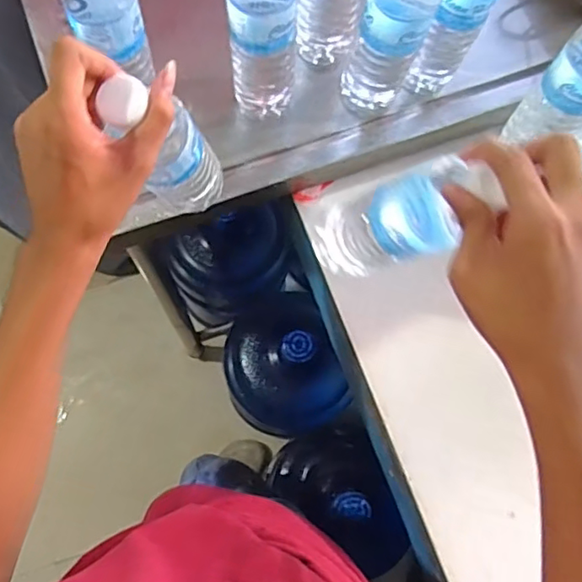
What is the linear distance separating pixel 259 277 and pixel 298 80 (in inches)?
21.52

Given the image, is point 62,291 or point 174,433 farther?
point 174,433

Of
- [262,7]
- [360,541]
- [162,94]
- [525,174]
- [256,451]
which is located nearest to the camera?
[525,174]

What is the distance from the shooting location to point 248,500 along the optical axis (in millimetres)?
545

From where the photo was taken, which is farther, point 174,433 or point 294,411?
point 174,433

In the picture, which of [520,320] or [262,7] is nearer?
[520,320]

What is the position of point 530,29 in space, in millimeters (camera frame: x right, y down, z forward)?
(303, -332, 762)

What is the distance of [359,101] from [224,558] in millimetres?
460

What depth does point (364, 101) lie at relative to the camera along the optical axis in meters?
0.620

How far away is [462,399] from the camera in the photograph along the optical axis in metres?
0.544

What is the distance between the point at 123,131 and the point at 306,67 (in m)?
0.343

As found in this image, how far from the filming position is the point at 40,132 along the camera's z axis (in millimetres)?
322

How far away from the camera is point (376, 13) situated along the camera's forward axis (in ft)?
1.615

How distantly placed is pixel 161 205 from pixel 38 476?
0.278 m

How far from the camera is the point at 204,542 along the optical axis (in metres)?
0.406

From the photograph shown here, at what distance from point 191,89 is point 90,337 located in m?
0.899

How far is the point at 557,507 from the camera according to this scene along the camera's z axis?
324 millimetres

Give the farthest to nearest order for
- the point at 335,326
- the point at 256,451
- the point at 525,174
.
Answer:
the point at 256,451, the point at 335,326, the point at 525,174

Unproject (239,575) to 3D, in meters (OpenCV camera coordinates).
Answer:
(-0.034, 0.186, 0.379)

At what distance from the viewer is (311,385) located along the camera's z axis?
1016 millimetres

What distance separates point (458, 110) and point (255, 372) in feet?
1.895

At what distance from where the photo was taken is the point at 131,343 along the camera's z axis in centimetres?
138.1

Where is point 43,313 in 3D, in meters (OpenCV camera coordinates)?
(-0.157, 0.014, 0.360)
